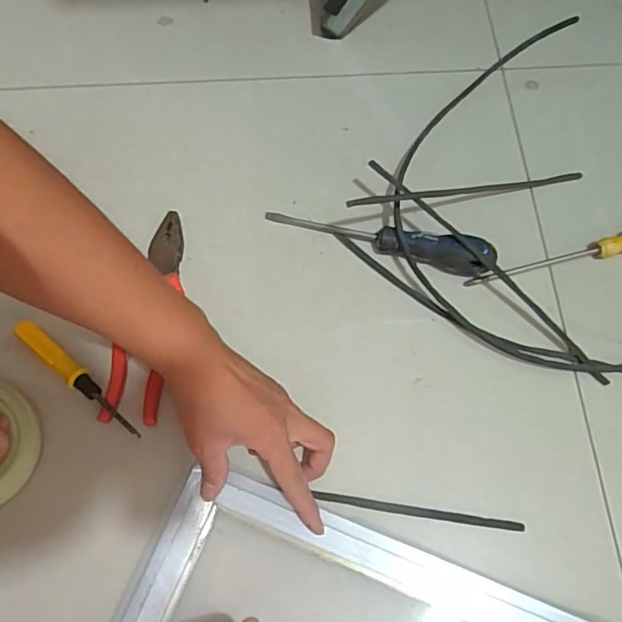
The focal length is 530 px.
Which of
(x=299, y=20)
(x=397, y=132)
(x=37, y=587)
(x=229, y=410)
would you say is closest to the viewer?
(x=229, y=410)

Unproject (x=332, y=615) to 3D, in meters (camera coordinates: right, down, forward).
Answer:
(0.015, 0.219, 0.380)

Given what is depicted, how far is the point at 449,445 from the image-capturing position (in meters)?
0.424

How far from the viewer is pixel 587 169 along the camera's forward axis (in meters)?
0.516

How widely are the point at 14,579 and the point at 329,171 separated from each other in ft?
1.427

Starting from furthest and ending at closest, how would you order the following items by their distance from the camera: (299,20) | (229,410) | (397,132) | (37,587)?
1. (299,20)
2. (397,132)
3. (37,587)
4. (229,410)

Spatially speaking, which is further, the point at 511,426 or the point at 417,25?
the point at 417,25

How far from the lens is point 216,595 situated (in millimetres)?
383

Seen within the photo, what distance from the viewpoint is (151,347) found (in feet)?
1.084

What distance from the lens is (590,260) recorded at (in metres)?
0.481

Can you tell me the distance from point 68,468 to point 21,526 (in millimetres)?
53

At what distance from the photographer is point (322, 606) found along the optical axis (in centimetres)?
38.2

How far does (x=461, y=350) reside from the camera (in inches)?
17.92

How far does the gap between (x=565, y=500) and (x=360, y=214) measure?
29.8 centimetres

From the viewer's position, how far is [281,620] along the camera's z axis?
0.379 meters

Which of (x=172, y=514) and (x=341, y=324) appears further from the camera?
(x=341, y=324)

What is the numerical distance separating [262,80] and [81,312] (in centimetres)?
37.1

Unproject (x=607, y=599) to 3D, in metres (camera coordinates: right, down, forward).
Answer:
(0.212, 0.206, 0.376)

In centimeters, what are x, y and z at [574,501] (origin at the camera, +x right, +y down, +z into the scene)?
(20.4, 14.8, 40.9)

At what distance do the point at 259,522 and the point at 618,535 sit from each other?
0.270m

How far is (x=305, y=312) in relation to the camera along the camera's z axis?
46.7 cm

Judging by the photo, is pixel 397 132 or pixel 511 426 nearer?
pixel 511 426

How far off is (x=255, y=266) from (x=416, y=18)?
0.349 metres
